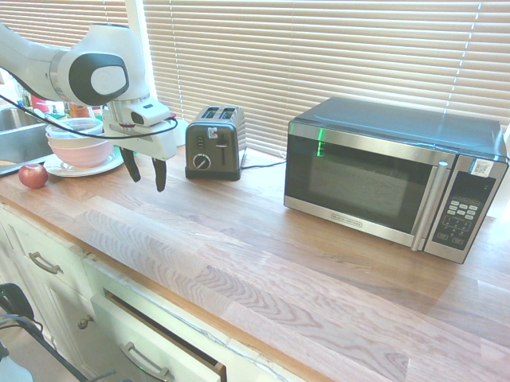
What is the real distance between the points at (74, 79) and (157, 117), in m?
0.15
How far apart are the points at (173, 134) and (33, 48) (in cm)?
26.9
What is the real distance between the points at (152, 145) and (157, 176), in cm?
8.4
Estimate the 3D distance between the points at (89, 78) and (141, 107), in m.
0.12
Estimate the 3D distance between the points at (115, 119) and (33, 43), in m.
0.18
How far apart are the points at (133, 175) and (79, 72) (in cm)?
30.5
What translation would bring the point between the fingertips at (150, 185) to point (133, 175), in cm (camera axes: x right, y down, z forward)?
-4.1, -2.3, 0.0
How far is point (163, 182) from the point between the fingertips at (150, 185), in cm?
5.4
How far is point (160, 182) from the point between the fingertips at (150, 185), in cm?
5.8
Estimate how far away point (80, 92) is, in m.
0.51
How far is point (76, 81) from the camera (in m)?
0.50
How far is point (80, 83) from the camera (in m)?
0.51
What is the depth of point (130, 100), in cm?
61.3
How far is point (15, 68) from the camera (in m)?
0.52
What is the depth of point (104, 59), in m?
0.52
